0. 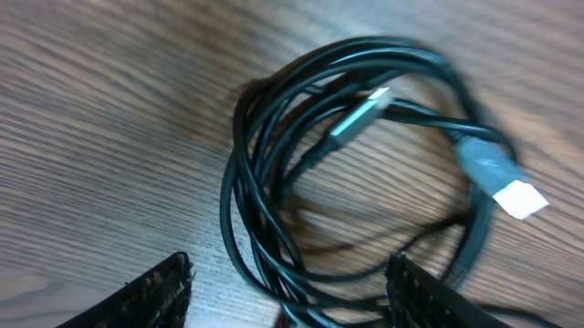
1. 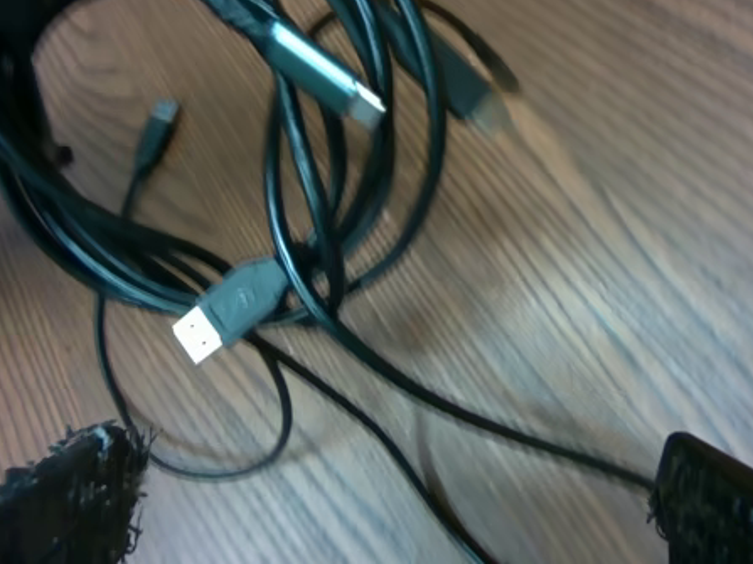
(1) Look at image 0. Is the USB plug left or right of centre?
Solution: right
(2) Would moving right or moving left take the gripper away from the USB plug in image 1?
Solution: right
